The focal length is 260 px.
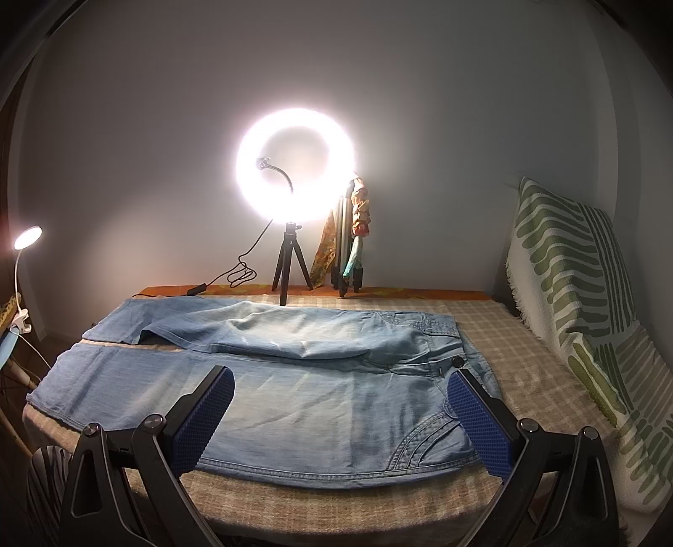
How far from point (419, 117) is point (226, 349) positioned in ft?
2.410

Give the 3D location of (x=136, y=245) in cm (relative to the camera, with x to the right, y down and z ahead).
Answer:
(-69.8, -15.0, 69.4)

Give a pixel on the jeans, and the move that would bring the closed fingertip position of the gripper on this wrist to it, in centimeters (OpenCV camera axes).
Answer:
(294, 391), offset (-6.6, 12.1, 24.1)

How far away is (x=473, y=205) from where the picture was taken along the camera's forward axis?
68.1cm

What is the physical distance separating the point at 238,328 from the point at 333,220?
1.198 feet

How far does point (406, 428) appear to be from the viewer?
0.307 m

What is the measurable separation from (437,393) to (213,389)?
37.0 centimetres

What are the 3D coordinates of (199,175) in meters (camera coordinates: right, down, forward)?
(-0.403, -0.331, 0.628)

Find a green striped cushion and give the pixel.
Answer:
(589,295)

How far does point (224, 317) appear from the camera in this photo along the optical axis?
53.9cm

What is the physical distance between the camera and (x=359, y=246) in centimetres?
63.4

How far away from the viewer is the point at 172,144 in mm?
571

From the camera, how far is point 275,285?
0.711 m

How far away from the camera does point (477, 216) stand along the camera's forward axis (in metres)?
0.695

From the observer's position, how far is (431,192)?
664mm

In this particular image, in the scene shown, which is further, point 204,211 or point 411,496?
point 204,211

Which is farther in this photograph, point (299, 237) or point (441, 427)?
point (299, 237)

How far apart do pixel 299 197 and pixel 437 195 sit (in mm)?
387

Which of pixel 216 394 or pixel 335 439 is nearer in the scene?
pixel 216 394
